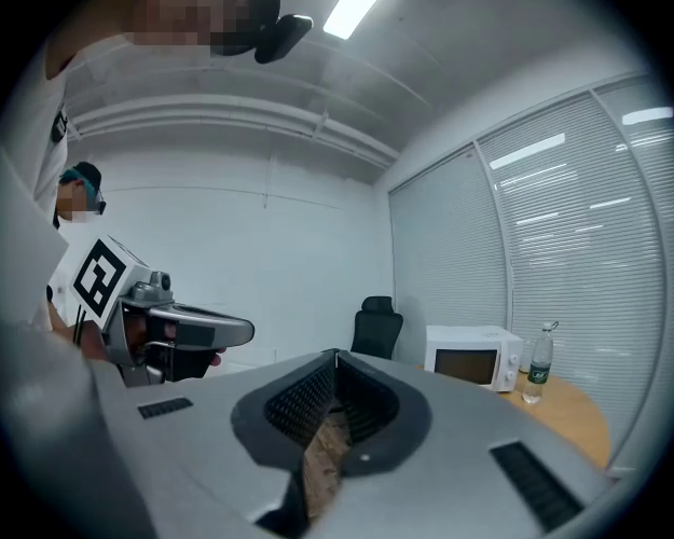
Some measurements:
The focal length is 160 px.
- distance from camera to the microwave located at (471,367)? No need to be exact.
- ~49 centimetres
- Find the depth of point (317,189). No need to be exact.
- ~162 centimetres
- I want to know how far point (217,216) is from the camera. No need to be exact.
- ~118 centimetres
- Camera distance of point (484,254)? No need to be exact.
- ~91 centimetres
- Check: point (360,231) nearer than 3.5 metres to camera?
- Yep
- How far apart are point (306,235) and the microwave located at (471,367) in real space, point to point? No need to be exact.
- ~151 centimetres
